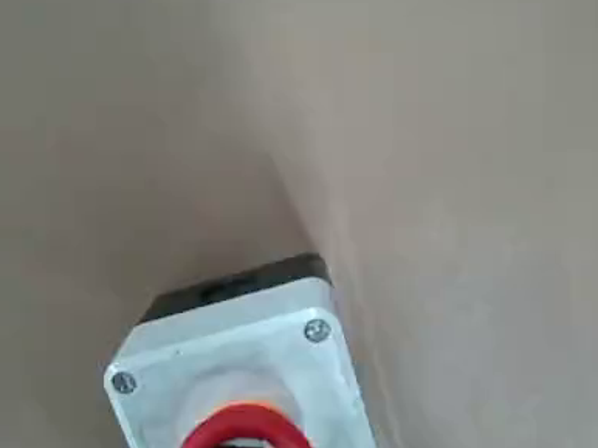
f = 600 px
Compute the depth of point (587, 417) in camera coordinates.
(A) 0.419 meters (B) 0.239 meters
B
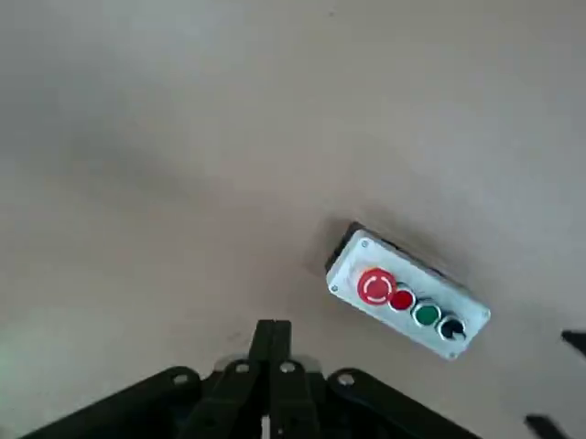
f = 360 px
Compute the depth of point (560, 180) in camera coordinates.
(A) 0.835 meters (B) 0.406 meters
B
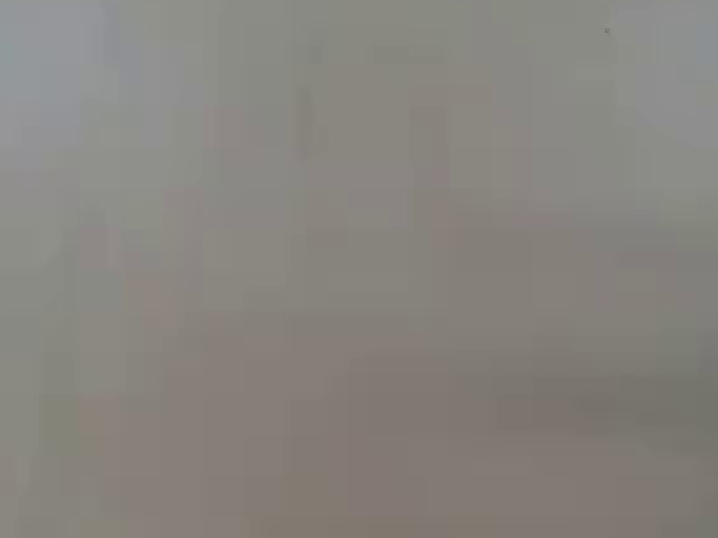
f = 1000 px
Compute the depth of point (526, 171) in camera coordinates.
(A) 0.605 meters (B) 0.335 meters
A
